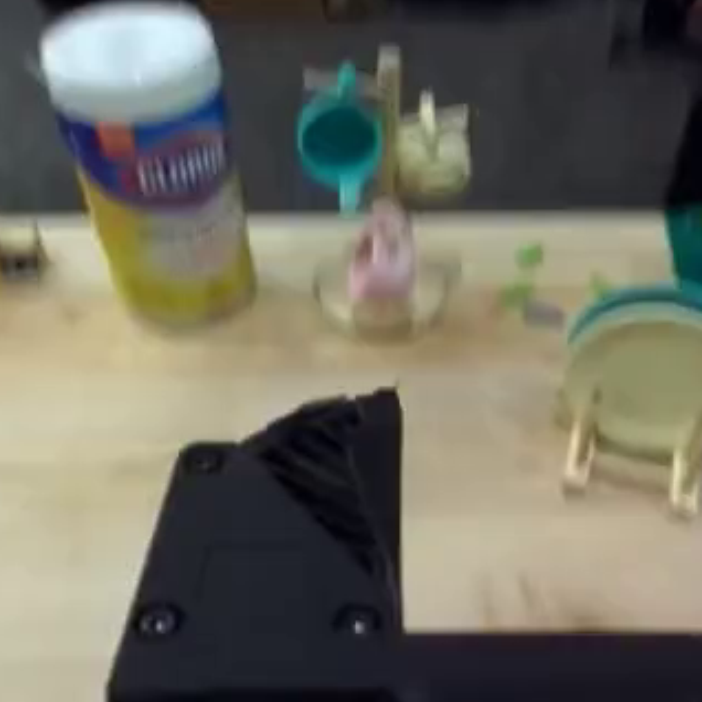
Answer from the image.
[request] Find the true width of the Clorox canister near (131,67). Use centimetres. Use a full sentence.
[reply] The Clorox canister near (131,67) is approximately 9.9 centimeters in width.
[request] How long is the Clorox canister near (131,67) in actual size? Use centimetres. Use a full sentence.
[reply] Lengthwise, the Clorox canister near (131,67) comes in at around 22.7 centimeters.
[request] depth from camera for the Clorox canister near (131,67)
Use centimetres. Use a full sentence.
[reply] From where the picture was taken, the Clorox canister near (131,67) is about 49.1 centimeters away.
